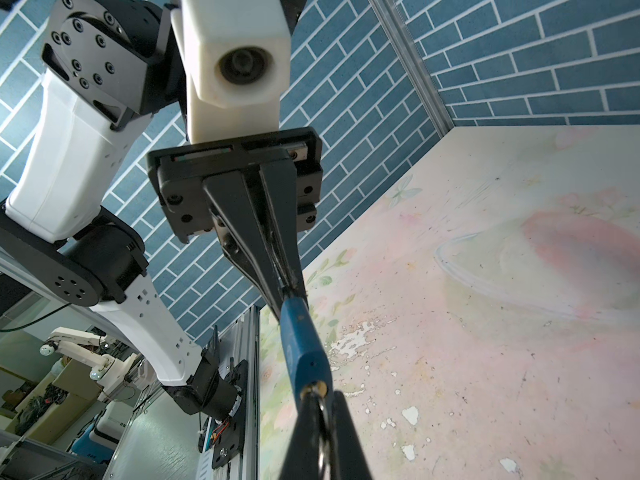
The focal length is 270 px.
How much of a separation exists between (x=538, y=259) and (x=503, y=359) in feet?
0.430

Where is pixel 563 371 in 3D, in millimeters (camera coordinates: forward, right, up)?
(247, 228, -115)

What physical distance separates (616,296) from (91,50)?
1.509 feet

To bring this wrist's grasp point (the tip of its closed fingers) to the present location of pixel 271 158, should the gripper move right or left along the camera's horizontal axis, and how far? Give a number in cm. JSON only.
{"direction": "left", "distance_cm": 2.3}

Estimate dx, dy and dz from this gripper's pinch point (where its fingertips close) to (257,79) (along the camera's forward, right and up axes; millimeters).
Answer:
(4, -21, 106)

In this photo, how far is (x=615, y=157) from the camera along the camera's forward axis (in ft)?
1.173

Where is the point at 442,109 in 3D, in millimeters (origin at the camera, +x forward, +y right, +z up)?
(724, 322, 320)

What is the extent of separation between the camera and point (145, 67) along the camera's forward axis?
0.549 feet

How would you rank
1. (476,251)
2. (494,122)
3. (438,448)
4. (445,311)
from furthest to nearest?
(494,122)
(476,251)
(445,311)
(438,448)

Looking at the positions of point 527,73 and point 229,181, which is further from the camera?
point 527,73

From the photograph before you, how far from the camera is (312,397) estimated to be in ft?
0.285

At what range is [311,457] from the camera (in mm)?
63

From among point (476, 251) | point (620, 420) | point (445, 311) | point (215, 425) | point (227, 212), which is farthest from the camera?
point (215, 425)

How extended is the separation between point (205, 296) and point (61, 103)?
66.2 centimetres

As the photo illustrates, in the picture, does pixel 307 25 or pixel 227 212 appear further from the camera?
pixel 307 25

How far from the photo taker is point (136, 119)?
0.724 feet

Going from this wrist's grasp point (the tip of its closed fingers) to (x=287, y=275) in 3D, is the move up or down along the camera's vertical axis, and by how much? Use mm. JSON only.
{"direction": "up", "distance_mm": 39}

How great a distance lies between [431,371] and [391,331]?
3.50 inches

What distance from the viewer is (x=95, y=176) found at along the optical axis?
242 millimetres

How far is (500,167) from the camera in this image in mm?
493

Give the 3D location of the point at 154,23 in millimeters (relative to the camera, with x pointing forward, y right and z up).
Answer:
(177, -105, 128)

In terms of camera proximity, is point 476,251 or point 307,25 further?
point 307,25

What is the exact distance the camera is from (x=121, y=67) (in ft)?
0.552

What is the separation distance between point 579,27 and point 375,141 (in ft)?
1.382

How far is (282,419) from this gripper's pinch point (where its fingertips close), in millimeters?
421

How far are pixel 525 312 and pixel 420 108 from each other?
1.957 feet

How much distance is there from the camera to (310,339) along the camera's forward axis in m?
0.091
